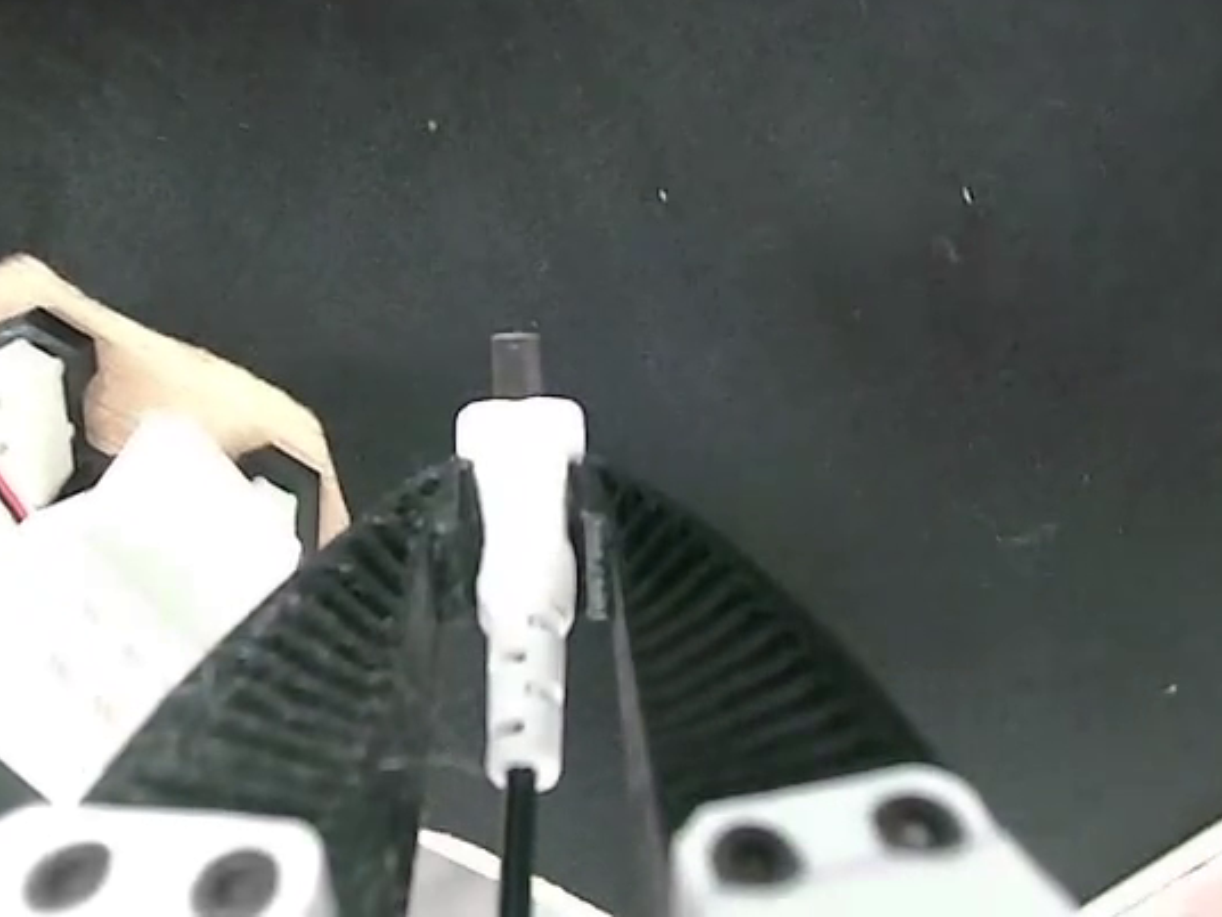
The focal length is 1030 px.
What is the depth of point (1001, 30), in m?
0.186
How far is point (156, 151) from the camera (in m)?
0.192
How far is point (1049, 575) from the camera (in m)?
0.237
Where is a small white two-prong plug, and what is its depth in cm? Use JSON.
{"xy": [520, 441], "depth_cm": 13.7}
